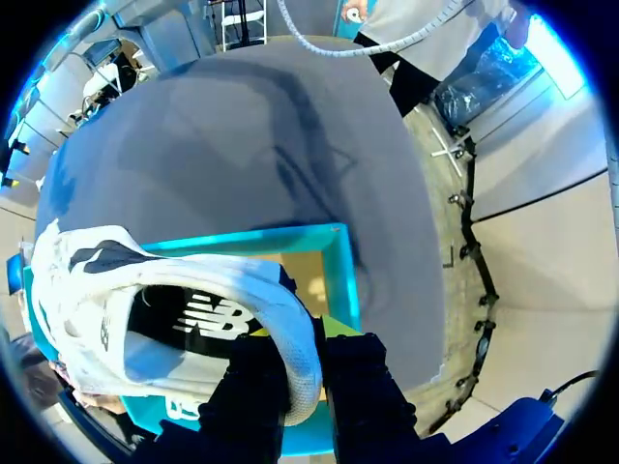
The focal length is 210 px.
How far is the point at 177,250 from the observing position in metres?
0.19

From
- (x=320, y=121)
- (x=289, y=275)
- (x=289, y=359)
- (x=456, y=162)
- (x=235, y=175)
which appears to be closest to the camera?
(x=289, y=359)

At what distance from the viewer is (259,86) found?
386mm

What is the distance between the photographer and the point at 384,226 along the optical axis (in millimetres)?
348

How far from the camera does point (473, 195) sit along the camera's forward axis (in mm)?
1124

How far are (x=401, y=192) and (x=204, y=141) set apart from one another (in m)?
0.41

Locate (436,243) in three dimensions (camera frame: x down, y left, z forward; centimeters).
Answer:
(1.3, -25.7, 35.2)

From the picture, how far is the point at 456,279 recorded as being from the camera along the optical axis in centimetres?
113.6

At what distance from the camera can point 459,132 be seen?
4.266 ft

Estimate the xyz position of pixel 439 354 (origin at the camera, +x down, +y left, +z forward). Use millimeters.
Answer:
(251, -281, 316)

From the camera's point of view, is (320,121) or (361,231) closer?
(361,231)

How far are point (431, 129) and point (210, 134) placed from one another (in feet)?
5.70

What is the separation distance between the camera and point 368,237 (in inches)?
13.52

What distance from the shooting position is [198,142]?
0.35m

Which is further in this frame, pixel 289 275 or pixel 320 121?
pixel 320 121

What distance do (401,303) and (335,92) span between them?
47.8 cm

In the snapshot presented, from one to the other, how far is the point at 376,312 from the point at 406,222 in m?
0.17

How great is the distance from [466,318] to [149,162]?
189.3 centimetres

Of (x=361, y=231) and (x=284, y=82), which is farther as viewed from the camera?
(x=284, y=82)

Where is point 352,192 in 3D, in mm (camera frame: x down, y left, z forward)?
(-78, -80, 354)

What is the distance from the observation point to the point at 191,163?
1.134 ft

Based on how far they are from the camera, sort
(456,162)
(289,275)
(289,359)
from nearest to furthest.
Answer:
(289,359), (289,275), (456,162)

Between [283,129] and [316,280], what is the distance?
0.30m
